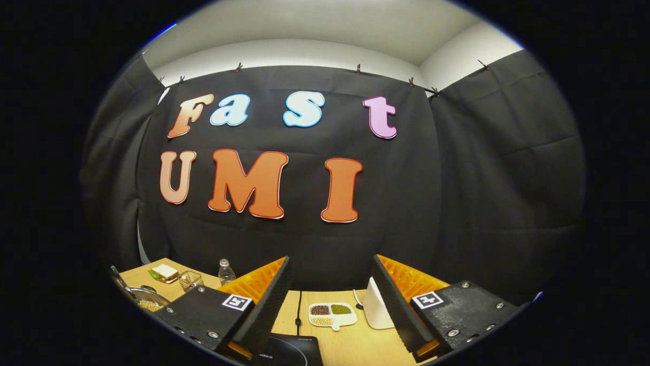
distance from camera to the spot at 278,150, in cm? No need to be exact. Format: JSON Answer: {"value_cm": 62}
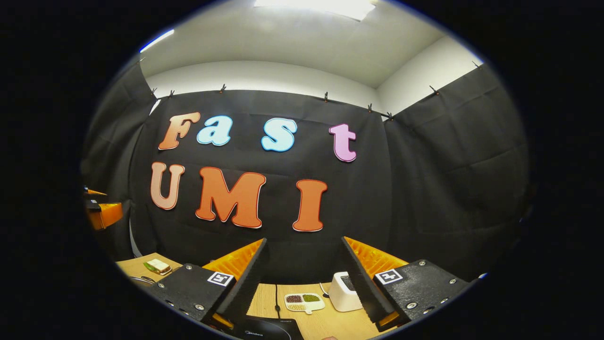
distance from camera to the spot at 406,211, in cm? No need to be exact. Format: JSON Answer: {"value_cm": 66}
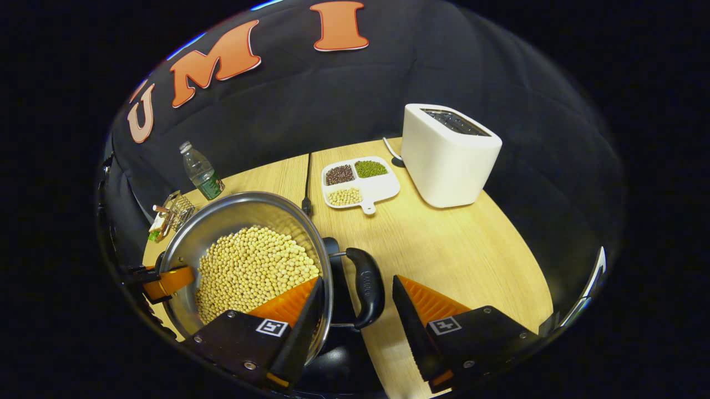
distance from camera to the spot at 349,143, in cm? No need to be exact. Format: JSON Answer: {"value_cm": 53}
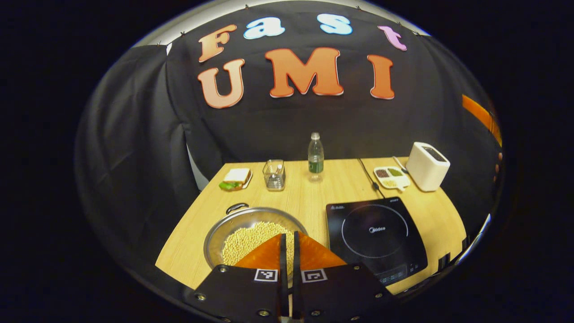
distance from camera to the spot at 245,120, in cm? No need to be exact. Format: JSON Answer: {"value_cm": 62}
